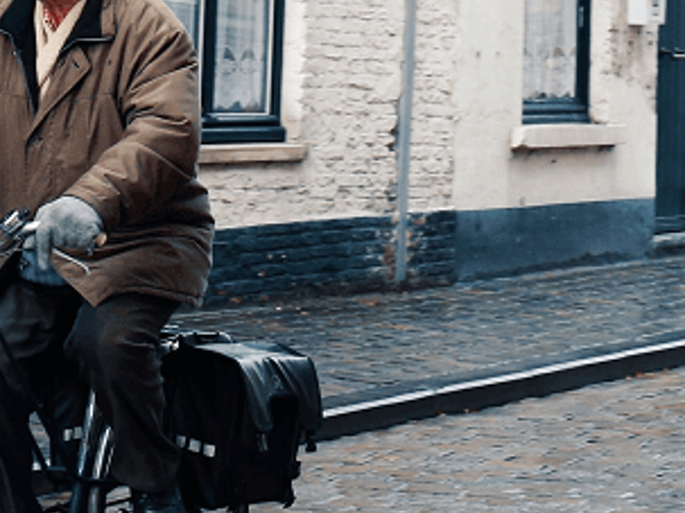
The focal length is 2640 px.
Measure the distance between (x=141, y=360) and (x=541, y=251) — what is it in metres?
11.6

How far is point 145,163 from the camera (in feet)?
17.8

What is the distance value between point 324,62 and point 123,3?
906cm

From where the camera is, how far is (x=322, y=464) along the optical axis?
9515 mm

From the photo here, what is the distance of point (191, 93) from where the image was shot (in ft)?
18.5

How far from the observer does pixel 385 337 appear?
12.9 metres

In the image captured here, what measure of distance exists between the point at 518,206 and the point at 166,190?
11.3 metres

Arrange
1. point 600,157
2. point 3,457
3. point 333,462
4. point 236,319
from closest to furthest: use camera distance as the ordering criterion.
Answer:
point 3,457 < point 333,462 < point 236,319 < point 600,157

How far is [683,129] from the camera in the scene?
63.0ft

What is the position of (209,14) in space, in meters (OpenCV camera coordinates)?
(-0.71, -1.29, 14.08)

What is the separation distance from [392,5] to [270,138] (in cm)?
139

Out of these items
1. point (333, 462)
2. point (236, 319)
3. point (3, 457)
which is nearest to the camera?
point (3, 457)

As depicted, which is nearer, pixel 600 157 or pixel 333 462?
pixel 333 462

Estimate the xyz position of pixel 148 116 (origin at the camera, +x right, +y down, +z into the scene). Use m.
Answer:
(-0.41, -0.29, 5.53)

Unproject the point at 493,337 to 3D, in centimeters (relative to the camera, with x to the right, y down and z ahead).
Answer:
(74, 40, 1307)

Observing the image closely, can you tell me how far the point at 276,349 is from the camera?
19.9 feet

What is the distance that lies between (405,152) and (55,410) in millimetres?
9774

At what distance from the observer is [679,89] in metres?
19.1

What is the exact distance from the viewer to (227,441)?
5.94 m

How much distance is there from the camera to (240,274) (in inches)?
548

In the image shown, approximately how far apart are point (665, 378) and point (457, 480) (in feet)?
11.2
